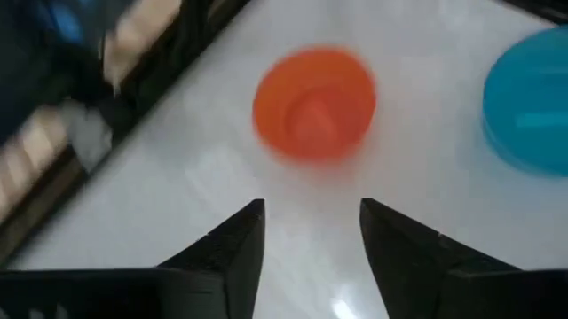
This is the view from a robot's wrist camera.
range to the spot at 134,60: 413 mm.
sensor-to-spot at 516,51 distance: 248 mm.
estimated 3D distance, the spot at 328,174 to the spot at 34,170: 461 mm.
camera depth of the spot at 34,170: 443 mm.
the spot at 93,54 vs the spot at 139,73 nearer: The spot at 93,54.
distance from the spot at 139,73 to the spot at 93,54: 94 mm.
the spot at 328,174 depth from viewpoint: 299 mm.
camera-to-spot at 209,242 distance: 71 mm.
